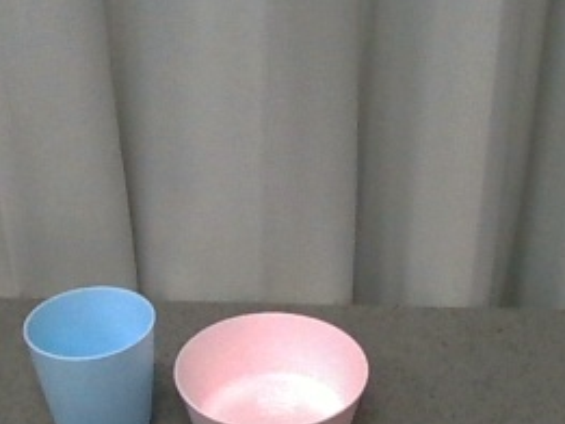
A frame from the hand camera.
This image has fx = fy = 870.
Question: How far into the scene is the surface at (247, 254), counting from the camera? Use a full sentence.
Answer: The camera's distance to the surface at (247, 254) comes out to 658 mm.

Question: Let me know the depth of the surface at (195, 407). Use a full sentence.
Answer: The estimated depth of the surface at (195, 407) from the camera is 496 mm.

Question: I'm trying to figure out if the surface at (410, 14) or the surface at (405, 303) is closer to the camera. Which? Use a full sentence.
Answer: Comparing the surface at (410, 14) with the surface at (405, 303), the nearer to the camera is the surface at (410, 14).

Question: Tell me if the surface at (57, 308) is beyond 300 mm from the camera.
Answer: Yes.

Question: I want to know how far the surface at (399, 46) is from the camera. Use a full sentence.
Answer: The distance between the lens and the surface at (399, 46) is 607 mm.

